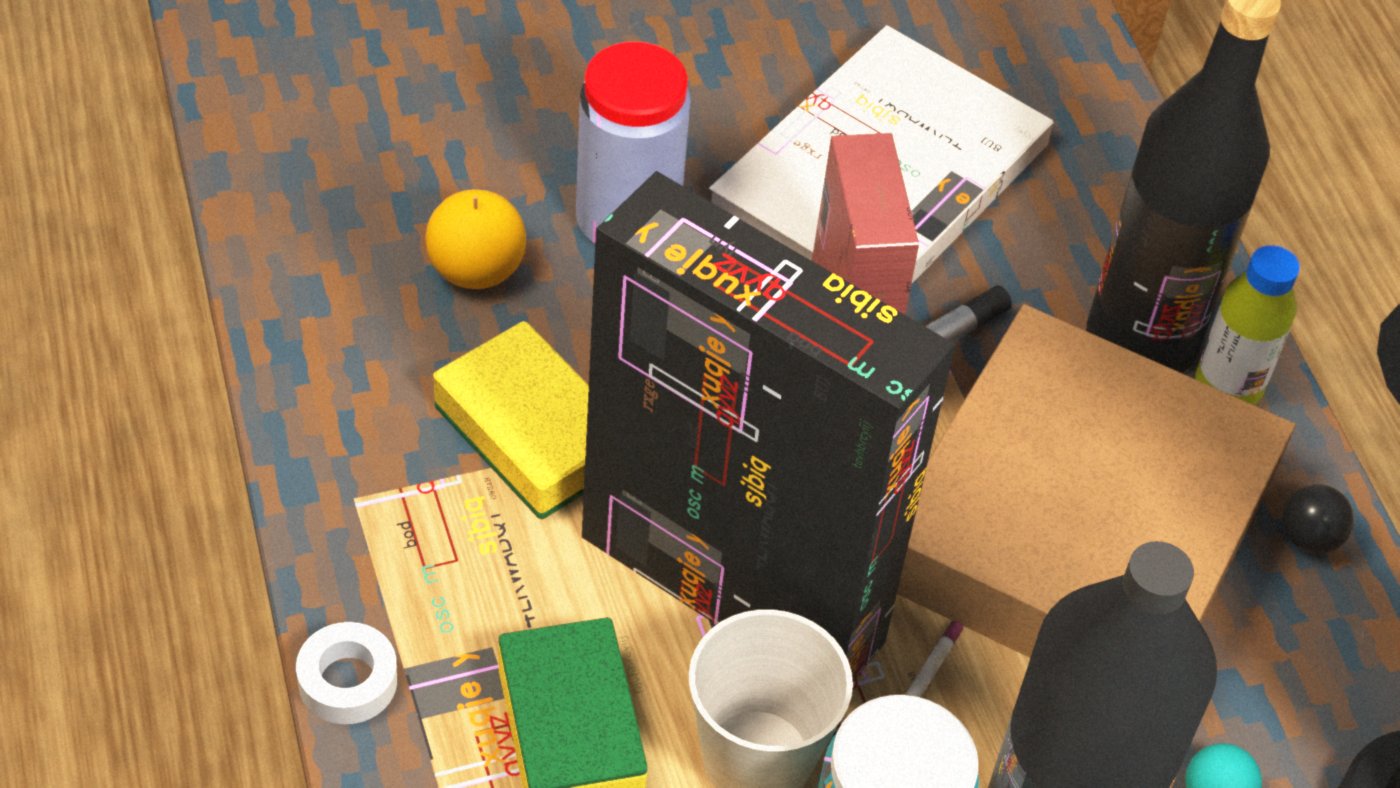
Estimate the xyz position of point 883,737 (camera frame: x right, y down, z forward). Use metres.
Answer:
(0.095, 0.177, 1.256)

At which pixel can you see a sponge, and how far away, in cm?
[571,707], 136.9 cm

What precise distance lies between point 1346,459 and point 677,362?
50.6cm

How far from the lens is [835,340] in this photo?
1.22m

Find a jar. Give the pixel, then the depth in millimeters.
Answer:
[628, 127], 1531 millimeters

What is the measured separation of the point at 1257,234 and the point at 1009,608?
123.3 centimetres

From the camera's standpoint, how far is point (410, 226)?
5.345ft

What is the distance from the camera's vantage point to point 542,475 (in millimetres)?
1468

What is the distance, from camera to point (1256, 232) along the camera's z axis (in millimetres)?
2556

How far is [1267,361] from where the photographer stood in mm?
1543

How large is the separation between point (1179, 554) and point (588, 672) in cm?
39.4

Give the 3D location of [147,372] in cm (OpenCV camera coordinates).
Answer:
(-53.3, -2.1, 234.9)

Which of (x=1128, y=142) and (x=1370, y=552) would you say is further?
(x=1128, y=142)

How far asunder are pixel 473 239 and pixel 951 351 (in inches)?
16.99

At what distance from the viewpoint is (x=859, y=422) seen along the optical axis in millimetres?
1228

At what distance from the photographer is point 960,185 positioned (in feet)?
5.42

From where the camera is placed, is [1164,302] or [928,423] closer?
[928,423]

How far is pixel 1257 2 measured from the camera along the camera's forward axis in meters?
1.37

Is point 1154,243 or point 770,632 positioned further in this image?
point 1154,243
